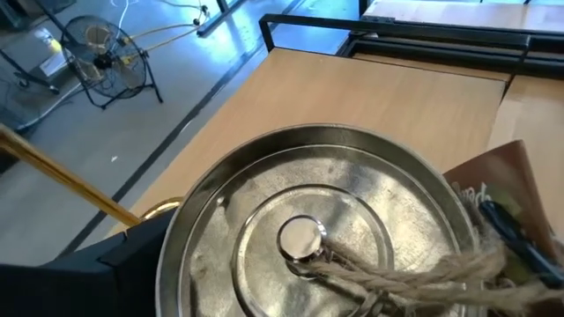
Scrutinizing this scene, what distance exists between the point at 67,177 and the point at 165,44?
285.1 cm

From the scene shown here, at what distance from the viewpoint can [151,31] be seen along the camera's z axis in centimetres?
276.0

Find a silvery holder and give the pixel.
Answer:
(307,230)

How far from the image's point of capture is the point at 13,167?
1.977 meters

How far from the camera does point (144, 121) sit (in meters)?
1.943

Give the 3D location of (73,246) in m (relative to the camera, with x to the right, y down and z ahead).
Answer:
(-1.087, 0.442, 1.454)

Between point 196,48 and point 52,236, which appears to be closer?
point 52,236

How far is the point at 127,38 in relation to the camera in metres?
1.864

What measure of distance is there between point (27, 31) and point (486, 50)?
3.765 m

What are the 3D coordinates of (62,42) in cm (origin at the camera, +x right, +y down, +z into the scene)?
(-154.0, -82.2, 195.2)

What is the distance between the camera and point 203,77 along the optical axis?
2102mm

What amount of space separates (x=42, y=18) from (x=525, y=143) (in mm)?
3877

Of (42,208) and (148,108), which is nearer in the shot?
(42,208)

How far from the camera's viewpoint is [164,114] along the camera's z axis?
1947mm

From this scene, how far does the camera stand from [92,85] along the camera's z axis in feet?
6.669

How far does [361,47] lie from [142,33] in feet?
9.647

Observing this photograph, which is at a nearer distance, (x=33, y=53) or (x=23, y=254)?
(x=23, y=254)

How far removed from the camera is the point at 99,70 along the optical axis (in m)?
1.938
